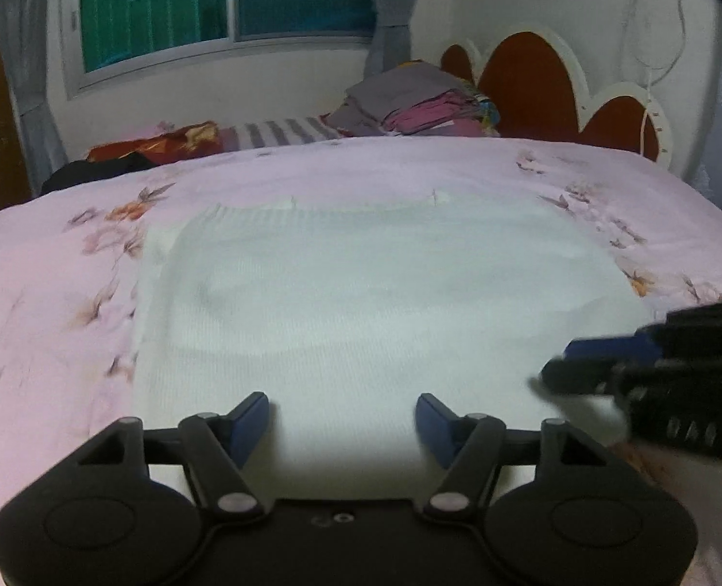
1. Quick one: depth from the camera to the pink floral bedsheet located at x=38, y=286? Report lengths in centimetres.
21.8 cm.
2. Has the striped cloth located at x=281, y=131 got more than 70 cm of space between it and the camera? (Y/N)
Y.
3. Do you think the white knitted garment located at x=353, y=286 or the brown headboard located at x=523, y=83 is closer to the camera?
The white knitted garment.
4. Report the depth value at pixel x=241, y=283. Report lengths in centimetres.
23.2 cm.
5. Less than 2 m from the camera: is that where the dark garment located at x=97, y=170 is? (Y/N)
Y.
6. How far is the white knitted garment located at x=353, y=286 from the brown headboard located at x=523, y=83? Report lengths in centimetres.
148.4 cm.
